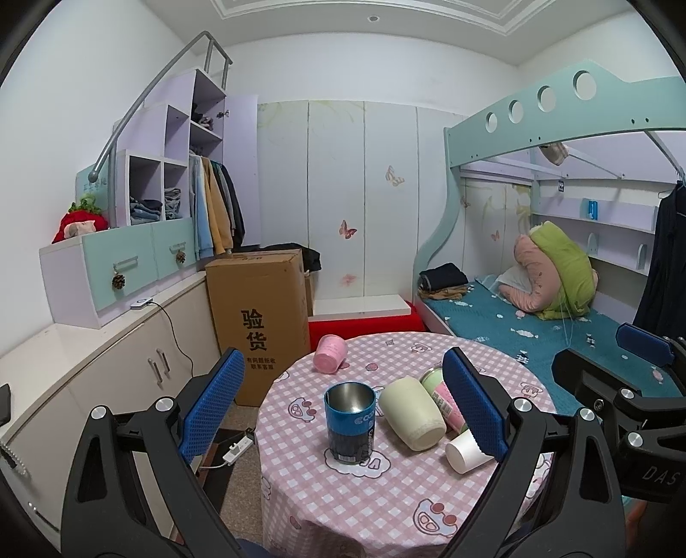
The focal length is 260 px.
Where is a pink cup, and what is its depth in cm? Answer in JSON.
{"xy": [332, 349], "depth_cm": 54.2}
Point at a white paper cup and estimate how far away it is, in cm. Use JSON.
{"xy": [463, 452], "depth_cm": 25.4}
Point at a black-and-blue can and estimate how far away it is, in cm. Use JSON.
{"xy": [348, 401], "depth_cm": 31.3}
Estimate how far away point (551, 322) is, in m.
1.185
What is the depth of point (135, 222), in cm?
75.3
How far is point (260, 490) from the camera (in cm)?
78.0
